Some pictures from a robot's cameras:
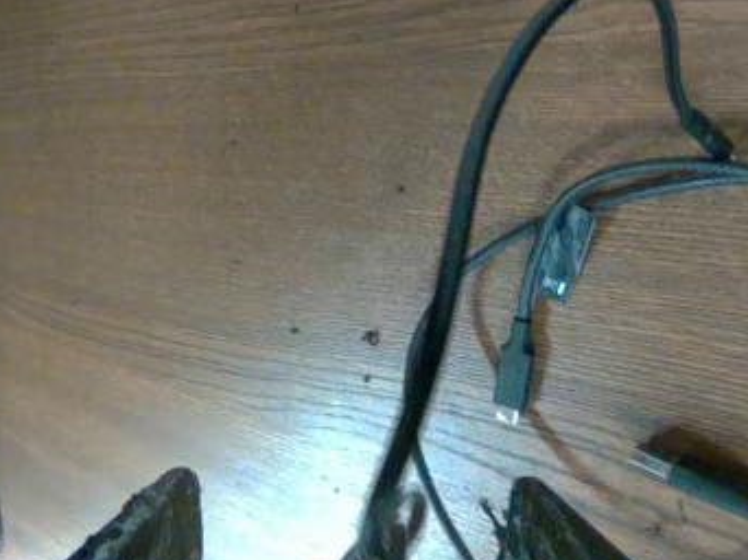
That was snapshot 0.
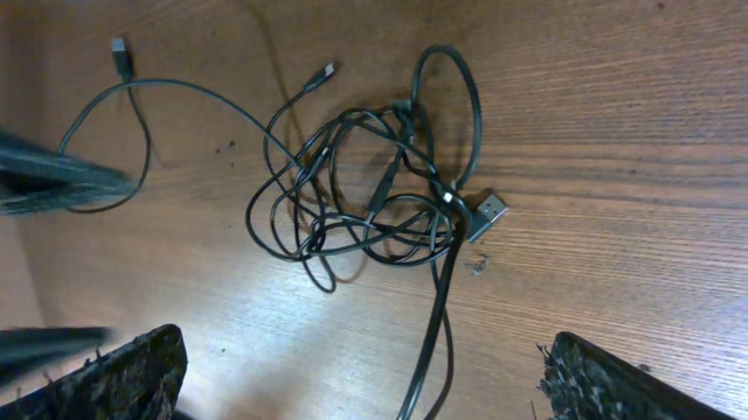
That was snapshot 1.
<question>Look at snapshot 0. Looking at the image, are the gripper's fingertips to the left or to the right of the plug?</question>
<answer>Left</answer>
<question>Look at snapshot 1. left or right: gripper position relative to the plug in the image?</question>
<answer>Left</answer>
